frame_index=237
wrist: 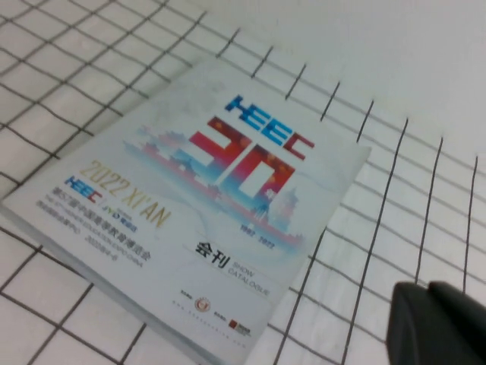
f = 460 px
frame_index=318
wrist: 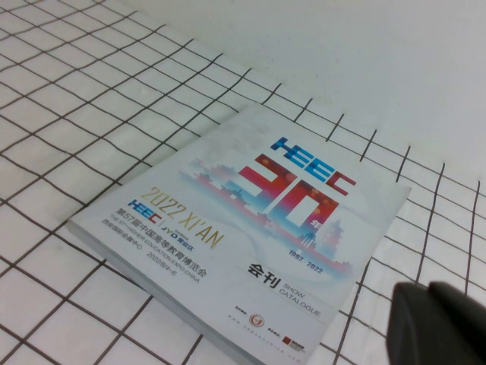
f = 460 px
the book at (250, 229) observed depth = 41.6 centimeters
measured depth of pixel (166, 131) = 50.9 centimeters
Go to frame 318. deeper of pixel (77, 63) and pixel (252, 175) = Pixel (77, 63)
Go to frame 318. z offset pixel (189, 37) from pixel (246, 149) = 17.2 centimeters
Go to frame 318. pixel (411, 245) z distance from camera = 48.0 centimeters
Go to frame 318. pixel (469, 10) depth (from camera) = 49.3 centimeters
